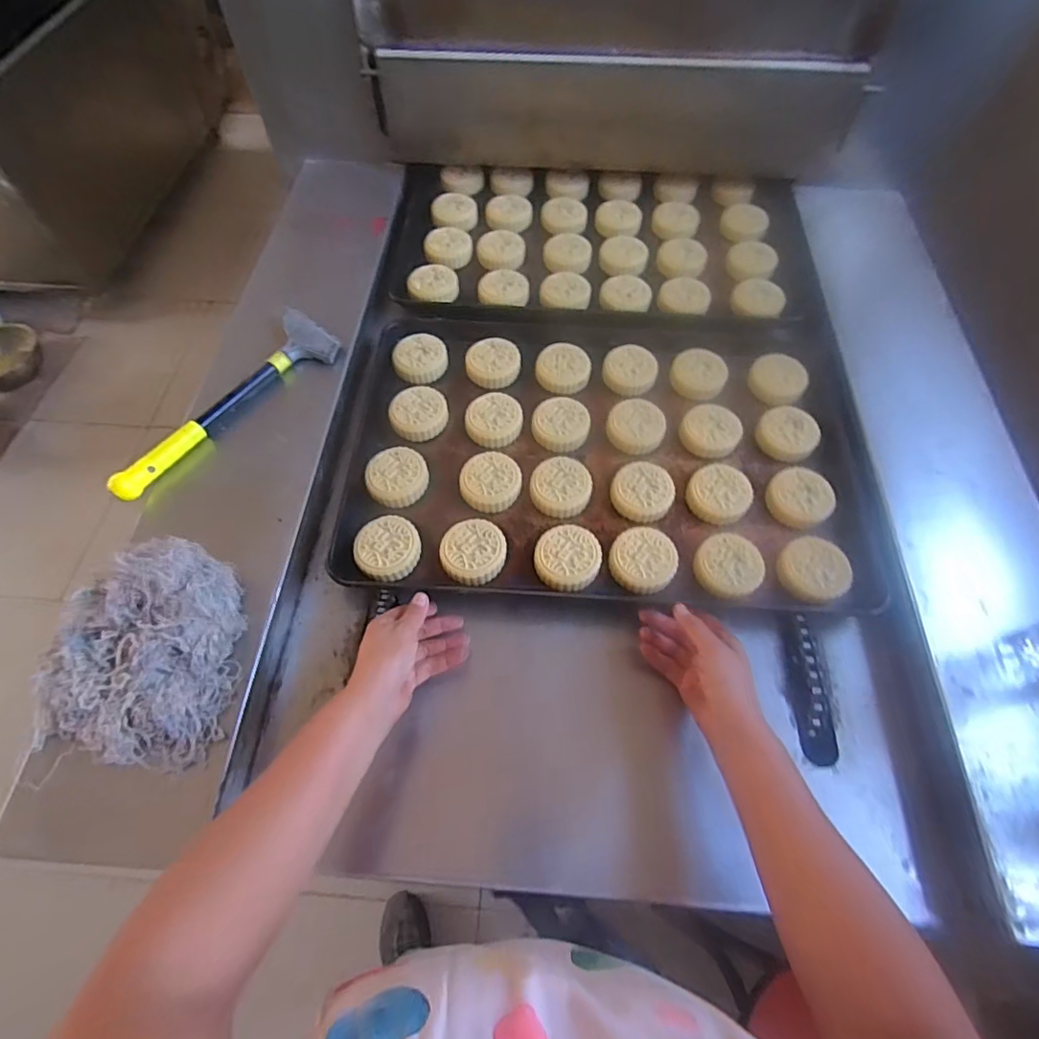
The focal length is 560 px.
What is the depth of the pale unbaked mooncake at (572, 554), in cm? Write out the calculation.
Edge pixels: (533, 558), (602, 558)
True size ≈ 7.7 cm
Size in pixels = 602 − 533 = 69 px
Depth = focal length × true size ÷ size in pixels = 560 × 7.7 ÷ 69 = 62.5 cm
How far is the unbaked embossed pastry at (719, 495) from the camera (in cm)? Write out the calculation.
Edge pixels: (685, 494), (753, 494)
True size ≈ 8.1 cm
Size in pixels = 753 − 685 = 68 px
Depth = focal length × true size ÷ size in pixels = 560 × 8.1 ÷ 68 = 66.7 cm
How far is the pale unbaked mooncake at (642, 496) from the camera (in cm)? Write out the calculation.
Edge pixels: (609, 492), (676, 492)
True size ≈ 7.9 cm
Size in pixels = 676 − 609 = 67 px
Depth = focal length × true size ÷ size in pixels = 560 × 7.9 ÷ 67 = 66.0 cm
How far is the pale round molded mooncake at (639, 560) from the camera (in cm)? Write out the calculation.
Edge pixels: (607, 561), (679, 560)
True size ≈ 7.9 cm
Size in pixels = √((679 − 607)² + (561 − 560)²) = 72 px
Depth = focal length × true size ÷ size in pixels = 560 × 7.9 ÷ 72 = 61.4 cm
